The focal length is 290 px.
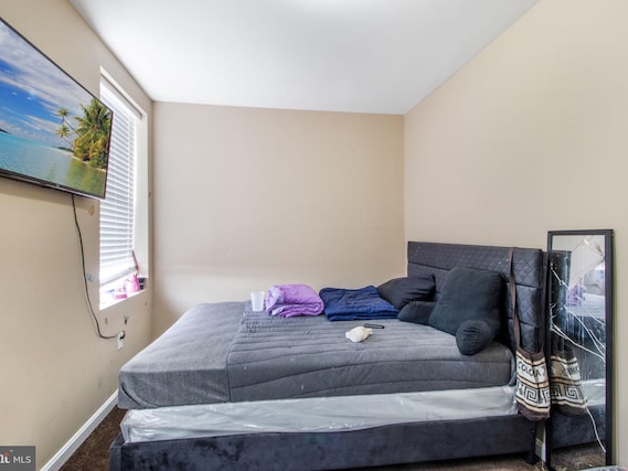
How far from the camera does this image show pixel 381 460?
1.53 m

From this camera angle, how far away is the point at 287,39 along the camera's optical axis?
206 cm

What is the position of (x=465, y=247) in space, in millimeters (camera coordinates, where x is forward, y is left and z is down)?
(2262, -1157, 93)

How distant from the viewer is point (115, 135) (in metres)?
2.55

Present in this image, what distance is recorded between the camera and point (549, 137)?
1708 millimetres

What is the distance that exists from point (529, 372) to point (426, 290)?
3.16 feet

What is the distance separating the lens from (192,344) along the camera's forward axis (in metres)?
1.75

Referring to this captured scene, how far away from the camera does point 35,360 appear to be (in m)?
1.50

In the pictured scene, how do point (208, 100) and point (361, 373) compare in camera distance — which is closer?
point (361, 373)

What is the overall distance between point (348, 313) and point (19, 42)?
7.78 ft

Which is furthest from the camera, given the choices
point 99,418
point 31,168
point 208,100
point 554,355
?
point 208,100

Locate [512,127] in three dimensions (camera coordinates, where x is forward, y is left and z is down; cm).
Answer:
(194, -131, -71)

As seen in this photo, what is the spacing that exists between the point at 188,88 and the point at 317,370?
2.73 metres

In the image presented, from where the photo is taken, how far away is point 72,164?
1642 millimetres

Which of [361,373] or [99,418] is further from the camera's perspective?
[99,418]

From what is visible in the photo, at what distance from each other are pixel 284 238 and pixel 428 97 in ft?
6.76

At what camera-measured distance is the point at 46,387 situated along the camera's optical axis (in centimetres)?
157

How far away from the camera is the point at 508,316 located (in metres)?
1.84

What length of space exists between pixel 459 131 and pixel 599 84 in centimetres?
103

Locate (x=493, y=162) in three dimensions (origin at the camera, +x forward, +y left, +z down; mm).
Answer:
(2100, -1278, -519)

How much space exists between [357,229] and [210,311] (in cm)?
177

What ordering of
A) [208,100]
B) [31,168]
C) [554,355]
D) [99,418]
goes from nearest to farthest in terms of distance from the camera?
1. [31,168]
2. [554,355]
3. [99,418]
4. [208,100]

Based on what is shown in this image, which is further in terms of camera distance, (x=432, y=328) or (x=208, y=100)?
(x=208, y=100)
